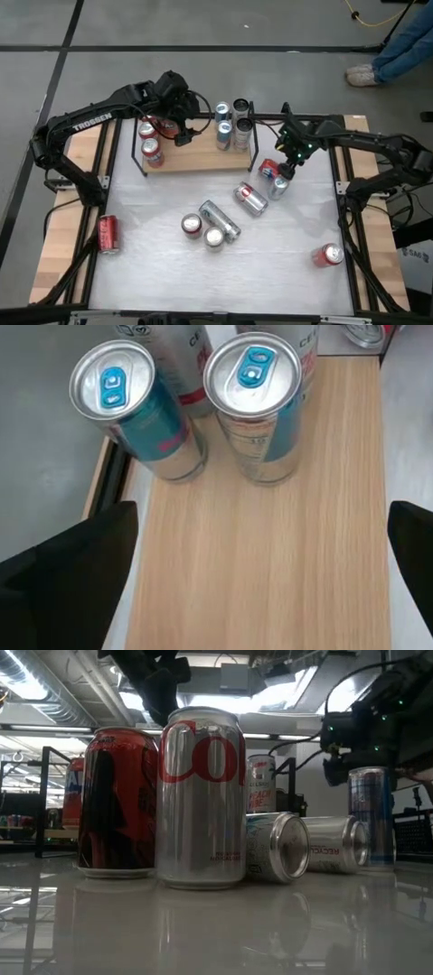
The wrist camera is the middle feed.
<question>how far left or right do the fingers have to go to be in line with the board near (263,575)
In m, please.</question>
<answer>My estimate is 0.019 metres right.</answer>
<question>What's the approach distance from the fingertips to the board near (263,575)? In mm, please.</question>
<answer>It's 138 millimetres.</answer>
